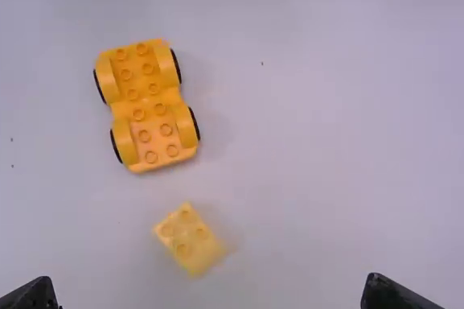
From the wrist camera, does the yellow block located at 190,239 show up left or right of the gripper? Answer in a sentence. It's left for the yellow block located at 190,239.
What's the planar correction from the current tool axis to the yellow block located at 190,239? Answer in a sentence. You'd move 0.013 m to the left and 0.060 m down.
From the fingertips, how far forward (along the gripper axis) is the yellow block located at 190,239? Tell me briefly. 0.107 m ahead.
